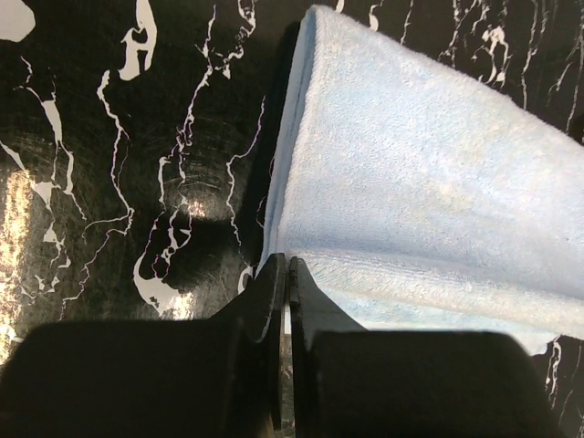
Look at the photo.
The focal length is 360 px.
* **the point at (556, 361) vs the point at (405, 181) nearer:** the point at (405, 181)
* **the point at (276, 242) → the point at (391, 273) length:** 0.06 meters
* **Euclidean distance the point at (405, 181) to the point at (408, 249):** 0.04 meters
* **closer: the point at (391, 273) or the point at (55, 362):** the point at (55, 362)
